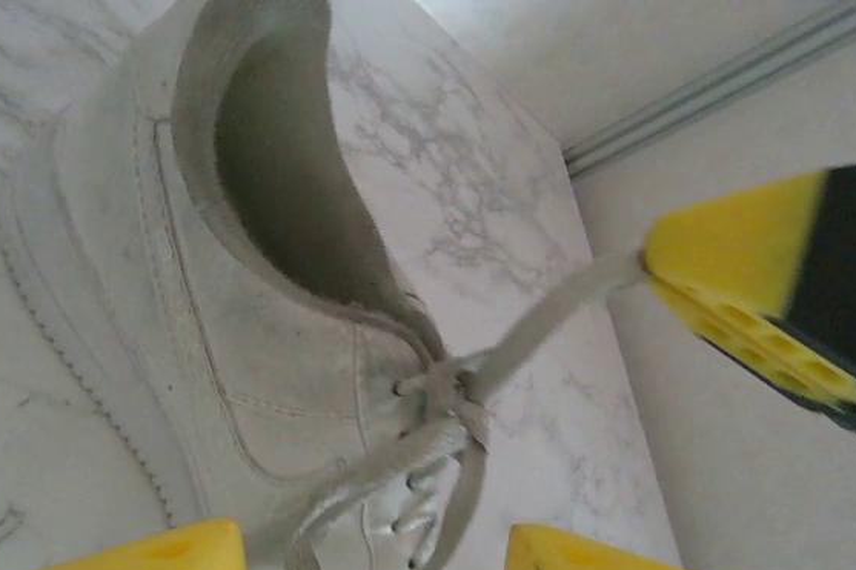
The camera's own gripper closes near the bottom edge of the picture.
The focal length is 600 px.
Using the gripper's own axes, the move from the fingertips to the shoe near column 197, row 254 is 4.3 cm left, 2.6 cm up and 6.7 cm forward.
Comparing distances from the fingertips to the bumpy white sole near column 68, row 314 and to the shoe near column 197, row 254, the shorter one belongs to the shoe.
